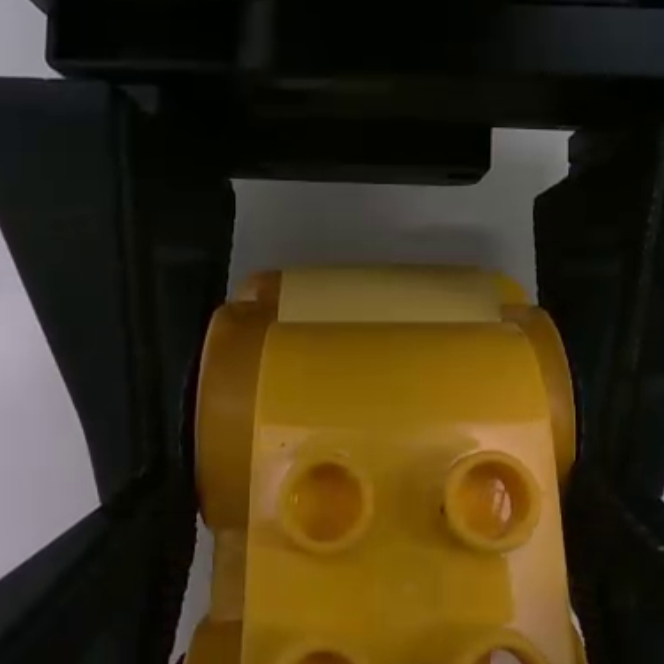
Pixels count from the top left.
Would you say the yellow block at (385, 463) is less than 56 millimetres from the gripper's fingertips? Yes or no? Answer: yes
